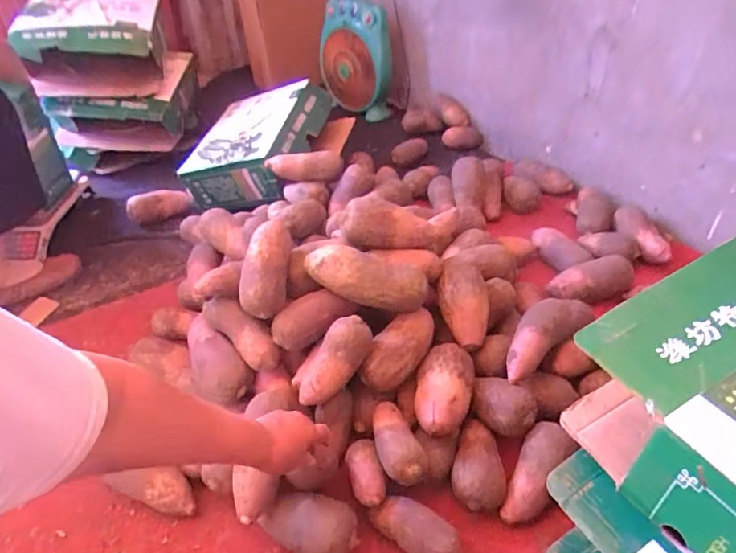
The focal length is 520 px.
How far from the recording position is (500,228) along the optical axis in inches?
47.19

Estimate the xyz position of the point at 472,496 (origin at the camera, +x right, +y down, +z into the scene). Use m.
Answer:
(0.139, 0.295, 0.690)

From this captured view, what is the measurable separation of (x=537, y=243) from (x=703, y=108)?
0.38m

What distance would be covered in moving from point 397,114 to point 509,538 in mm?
1302

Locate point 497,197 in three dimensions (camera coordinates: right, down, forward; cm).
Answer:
(30.9, -18.9, 122.7)

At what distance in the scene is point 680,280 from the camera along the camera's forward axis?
1.406 feet

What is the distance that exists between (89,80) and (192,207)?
0.37m

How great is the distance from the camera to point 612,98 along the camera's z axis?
1.11 m

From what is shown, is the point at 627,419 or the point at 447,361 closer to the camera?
the point at 627,419

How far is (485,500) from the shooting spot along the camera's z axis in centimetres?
68.5

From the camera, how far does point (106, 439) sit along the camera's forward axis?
14.08 inches

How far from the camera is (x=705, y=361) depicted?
378mm

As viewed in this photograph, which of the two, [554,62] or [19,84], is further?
[554,62]

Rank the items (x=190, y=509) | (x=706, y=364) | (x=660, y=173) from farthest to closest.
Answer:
(x=660, y=173), (x=190, y=509), (x=706, y=364)

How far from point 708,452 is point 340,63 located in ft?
4.86

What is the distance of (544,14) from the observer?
113.3 cm

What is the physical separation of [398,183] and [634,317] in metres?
0.80

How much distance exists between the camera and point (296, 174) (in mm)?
1127

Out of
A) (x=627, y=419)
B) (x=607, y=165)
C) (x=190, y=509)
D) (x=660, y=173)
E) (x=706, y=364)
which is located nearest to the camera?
(x=706, y=364)

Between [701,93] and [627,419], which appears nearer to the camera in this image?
[627,419]

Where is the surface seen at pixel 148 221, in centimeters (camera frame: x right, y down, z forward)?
(-53.7, -13.5, 126.0)

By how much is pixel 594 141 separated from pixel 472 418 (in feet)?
2.54

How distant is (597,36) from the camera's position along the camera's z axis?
1058 millimetres
